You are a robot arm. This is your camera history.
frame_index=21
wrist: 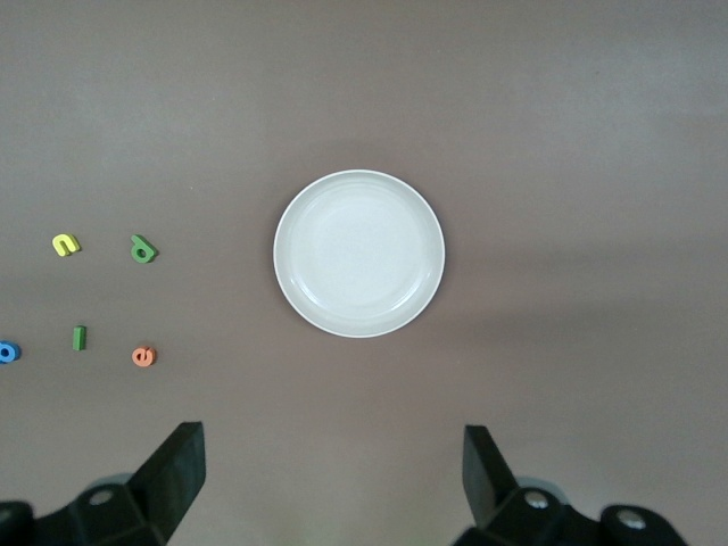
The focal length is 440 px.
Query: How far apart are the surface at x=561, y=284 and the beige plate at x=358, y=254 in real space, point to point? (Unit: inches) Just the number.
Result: 10.0
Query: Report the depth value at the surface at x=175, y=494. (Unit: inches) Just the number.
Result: 5.0
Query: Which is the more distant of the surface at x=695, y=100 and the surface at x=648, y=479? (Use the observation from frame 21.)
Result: surface at x=648, y=479
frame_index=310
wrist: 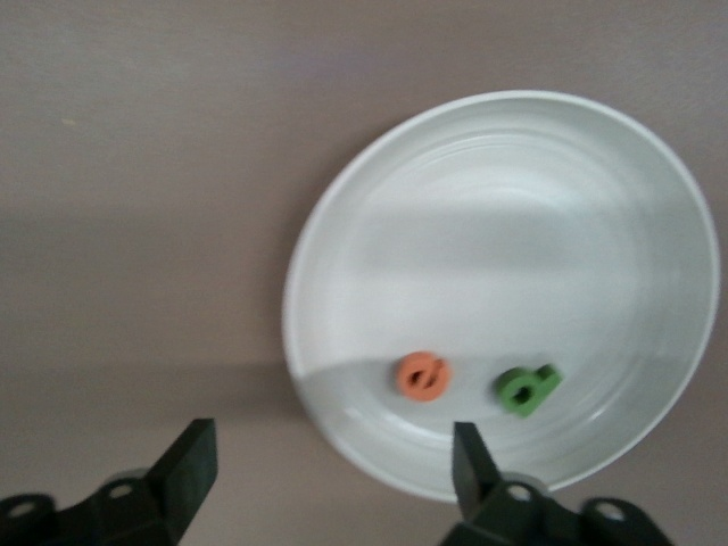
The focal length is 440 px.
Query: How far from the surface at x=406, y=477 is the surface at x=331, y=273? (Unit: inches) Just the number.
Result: 4.5
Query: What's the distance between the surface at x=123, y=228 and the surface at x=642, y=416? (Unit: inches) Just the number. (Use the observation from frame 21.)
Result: 27.9
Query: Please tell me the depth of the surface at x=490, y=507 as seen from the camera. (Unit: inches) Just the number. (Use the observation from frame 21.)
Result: 4.6
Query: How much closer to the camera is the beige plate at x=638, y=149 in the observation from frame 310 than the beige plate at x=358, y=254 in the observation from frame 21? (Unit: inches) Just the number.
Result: 13.5
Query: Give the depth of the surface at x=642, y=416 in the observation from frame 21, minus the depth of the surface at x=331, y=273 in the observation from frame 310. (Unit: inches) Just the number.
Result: 15.1
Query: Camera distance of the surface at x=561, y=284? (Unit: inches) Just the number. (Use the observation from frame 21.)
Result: 21.4
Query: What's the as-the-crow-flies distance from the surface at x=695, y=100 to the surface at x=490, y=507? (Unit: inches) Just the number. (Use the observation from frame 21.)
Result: 22.5
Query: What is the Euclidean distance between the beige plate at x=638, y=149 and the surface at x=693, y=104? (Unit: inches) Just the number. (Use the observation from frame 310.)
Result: 1.8
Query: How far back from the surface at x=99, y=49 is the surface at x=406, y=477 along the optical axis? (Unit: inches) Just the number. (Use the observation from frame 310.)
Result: 1.7
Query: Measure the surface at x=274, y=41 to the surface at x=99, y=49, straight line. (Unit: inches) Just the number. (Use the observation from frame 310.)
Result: 2.9
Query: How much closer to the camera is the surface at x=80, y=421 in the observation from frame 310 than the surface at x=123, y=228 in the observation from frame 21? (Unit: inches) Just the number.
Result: 11.6
